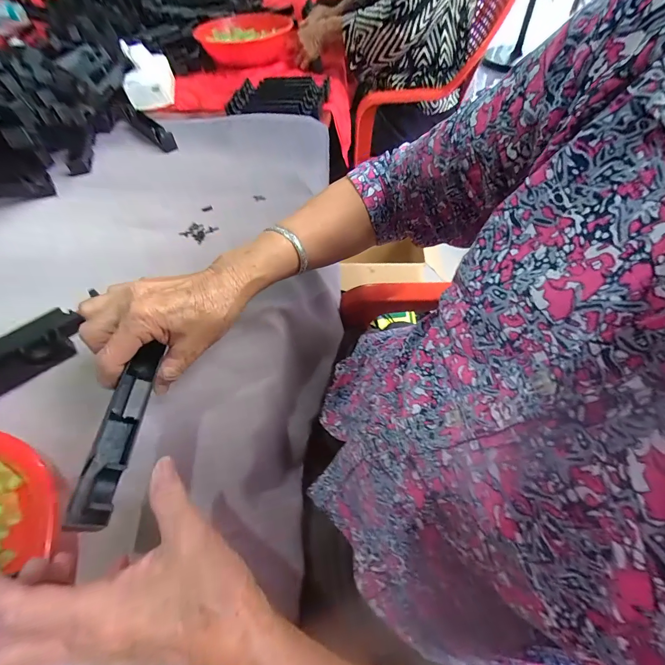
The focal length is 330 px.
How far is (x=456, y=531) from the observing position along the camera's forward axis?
0.756ft

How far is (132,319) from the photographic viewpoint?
0.799ft

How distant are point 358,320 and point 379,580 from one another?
0.302 meters

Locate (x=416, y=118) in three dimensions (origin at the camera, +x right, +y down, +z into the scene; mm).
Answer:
(233, -593, 907)

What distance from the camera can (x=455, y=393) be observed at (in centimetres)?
24.4

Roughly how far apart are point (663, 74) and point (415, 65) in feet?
3.024

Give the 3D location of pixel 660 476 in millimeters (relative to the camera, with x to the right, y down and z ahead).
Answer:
(116, 51, 116)

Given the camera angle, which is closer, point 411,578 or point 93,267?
point 411,578

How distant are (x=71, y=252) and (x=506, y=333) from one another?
1.887ft

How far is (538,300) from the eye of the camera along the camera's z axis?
17.2cm

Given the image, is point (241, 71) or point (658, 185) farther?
point (241, 71)

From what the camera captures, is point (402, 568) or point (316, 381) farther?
point (316, 381)

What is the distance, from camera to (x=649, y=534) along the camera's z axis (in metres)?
0.116

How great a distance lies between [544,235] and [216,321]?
24.1 cm

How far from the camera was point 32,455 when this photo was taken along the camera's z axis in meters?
0.298

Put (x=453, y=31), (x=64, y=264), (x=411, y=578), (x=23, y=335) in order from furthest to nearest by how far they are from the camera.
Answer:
(x=453, y=31) → (x=64, y=264) → (x=23, y=335) → (x=411, y=578)

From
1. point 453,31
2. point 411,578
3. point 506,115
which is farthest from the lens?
point 453,31

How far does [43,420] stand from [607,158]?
524 mm

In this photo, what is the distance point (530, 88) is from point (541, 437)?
0.705 ft

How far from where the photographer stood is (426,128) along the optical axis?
94.3 cm

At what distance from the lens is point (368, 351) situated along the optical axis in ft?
1.439

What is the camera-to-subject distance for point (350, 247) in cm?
36.3

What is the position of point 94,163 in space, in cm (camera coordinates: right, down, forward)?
(-44.9, -31.9, 61.6)
